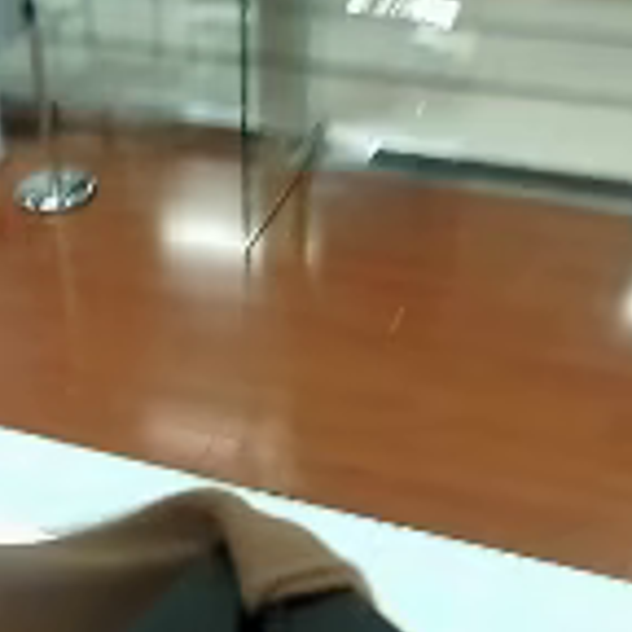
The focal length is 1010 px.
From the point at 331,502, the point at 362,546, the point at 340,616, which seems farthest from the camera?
the point at 331,502

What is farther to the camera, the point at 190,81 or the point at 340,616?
the point at 190,81

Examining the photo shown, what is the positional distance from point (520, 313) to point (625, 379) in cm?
35.1

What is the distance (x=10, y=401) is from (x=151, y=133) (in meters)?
1.498

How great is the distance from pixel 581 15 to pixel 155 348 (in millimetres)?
1578

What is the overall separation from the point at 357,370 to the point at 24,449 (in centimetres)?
163.4

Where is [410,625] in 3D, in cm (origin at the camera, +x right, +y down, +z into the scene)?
(7.8, 25.7, 82.9)

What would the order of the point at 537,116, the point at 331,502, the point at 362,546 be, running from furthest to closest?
the point at 537,116 → the point at 331,502 → the point at 362,546

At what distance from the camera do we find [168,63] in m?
3.506

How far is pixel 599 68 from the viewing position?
3098mm

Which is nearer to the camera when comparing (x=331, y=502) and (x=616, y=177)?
(x=331, y=502)

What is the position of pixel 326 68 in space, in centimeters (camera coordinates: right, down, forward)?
(3.3, -81.0, 334.5)

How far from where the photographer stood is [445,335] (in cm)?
270.3

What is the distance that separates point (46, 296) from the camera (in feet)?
9.304

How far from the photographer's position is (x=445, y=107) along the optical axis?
3.309 meters

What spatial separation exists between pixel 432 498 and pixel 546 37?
5.167ft

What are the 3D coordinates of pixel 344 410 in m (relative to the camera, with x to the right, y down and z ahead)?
(0.069, 0.230, 2.451)

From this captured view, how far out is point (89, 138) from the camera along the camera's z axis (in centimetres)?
362.8

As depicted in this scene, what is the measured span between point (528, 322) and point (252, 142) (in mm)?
1288

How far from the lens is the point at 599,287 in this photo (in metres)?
2.899

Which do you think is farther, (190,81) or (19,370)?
(190,81)

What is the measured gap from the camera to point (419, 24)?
318.6cm

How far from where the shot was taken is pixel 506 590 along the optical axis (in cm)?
86.5
